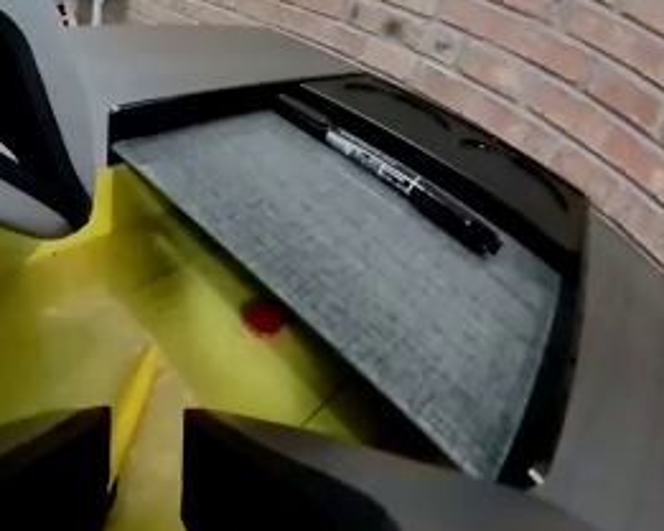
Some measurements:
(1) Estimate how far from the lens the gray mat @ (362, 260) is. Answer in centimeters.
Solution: 15.8
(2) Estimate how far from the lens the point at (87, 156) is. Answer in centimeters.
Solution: 11.5
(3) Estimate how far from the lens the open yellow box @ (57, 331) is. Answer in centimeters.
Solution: 13.7
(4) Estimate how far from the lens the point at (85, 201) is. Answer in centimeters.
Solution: 11.8
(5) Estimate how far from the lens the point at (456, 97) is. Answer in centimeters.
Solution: 62.2
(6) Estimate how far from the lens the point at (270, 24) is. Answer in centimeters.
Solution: 78.7
